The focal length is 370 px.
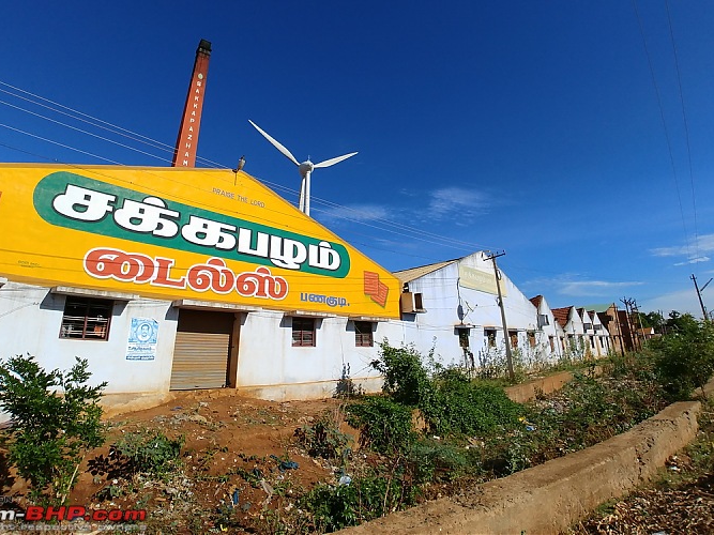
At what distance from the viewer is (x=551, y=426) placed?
8.34 m

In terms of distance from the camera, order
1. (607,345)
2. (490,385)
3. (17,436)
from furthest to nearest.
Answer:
(607,345), (490,385), (17,436)

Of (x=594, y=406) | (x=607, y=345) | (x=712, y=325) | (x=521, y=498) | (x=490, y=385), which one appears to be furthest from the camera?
(x=607, y=345)

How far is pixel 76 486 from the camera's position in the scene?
19.1 feet

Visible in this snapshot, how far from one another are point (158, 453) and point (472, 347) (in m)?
15.6

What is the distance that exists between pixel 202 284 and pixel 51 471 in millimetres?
6352

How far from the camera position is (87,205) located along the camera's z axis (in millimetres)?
9625

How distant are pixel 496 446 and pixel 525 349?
648 inches

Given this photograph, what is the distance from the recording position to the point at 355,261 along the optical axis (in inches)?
592

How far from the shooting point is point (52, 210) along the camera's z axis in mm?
9146

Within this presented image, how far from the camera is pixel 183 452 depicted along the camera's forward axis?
703cm

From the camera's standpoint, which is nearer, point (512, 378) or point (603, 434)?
point (603, 434)

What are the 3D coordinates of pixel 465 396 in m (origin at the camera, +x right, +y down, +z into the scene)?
(3.61, 4.28, 12.18)

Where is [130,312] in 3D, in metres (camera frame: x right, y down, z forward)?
(-5.70, 1.15, 9.67)

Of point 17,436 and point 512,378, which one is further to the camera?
point 512,378

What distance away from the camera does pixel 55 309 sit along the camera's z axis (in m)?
8.75

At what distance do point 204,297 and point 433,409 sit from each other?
24.3 feet

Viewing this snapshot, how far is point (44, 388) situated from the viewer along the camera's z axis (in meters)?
5.25

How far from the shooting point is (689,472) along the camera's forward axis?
5066 millimetres

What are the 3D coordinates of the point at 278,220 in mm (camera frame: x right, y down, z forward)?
(-2712, -1632, 13229)

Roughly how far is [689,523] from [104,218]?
478 inches

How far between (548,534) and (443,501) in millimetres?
1174

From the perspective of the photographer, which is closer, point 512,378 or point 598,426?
point 598,426
